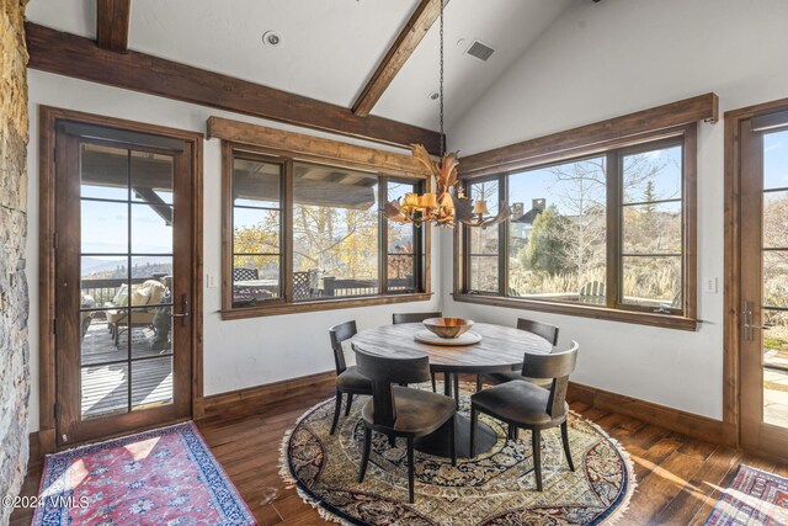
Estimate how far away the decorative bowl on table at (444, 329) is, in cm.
283.2
